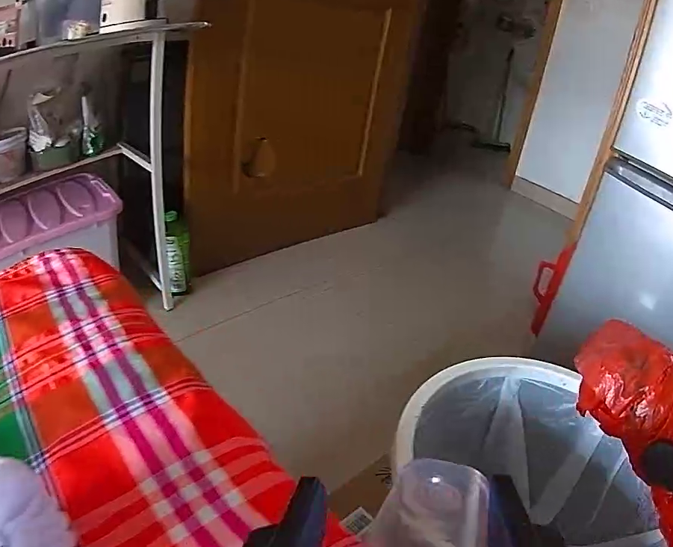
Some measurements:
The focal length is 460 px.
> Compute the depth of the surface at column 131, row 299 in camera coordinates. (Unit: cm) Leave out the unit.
34.7
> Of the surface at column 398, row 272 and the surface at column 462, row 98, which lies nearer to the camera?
surface at column 398, row 272
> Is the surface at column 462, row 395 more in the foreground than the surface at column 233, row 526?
no
